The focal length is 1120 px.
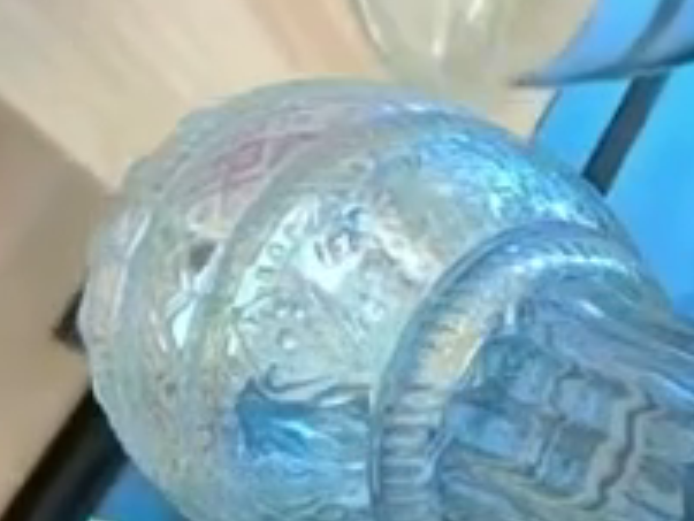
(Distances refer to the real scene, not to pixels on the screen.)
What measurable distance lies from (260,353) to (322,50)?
14.4 centimetres

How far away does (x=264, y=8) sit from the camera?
257mm

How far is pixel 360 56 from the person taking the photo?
0.276 metres

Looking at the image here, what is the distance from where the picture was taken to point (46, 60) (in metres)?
0.227

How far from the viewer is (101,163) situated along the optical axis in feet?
0.775

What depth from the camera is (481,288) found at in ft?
0.431

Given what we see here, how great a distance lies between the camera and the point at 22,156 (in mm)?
390

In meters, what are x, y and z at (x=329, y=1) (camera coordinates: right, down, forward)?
(-0.002, -0.058, 0.268)

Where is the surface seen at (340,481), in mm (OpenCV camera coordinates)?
(-1, 26, 132)

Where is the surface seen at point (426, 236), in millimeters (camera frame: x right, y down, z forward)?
(10, -3, 137)

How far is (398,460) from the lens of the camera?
12.9 centimetres

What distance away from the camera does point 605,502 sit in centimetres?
11.1

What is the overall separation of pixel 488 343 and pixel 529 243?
1.5 centimetres

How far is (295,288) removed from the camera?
138mm
